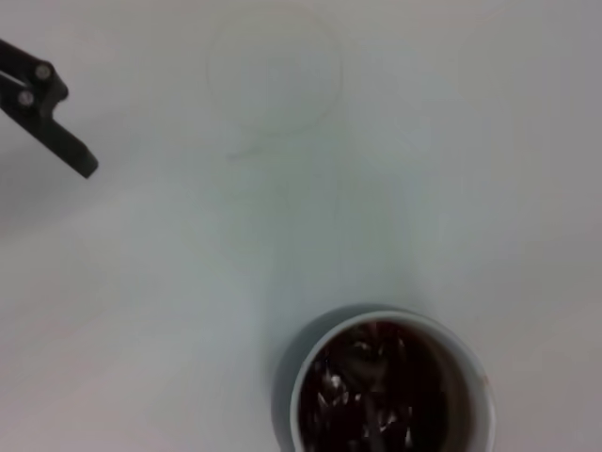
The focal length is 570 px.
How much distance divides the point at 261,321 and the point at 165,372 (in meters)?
0.056

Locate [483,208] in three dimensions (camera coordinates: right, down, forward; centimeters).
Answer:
(10.0, -1.1, 32.7)

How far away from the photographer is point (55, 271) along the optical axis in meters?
0.305

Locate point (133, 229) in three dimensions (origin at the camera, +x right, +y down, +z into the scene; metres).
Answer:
(-0.095, 0.001, 0.313)

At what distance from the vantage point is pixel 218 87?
33.3 centimetres

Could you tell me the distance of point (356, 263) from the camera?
1.037 feet

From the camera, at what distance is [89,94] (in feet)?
1.076

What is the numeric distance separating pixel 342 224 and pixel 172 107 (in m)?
0.119

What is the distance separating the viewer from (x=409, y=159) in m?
0.331

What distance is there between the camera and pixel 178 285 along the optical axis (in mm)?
308

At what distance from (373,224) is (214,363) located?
0.377 feet

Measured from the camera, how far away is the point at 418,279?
31.6cm

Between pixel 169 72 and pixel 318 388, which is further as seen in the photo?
pixel 169 72

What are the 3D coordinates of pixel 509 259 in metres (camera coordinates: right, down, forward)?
(0.113, 0.018, 0.322)

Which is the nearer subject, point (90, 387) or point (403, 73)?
point (90, 387)

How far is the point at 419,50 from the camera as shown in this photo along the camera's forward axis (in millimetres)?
346

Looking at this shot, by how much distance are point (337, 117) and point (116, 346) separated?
176 mm

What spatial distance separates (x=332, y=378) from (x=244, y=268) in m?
0.075

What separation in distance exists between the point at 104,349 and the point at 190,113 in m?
0.138

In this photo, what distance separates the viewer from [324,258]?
0.316m

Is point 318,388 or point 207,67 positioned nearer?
point 318,388
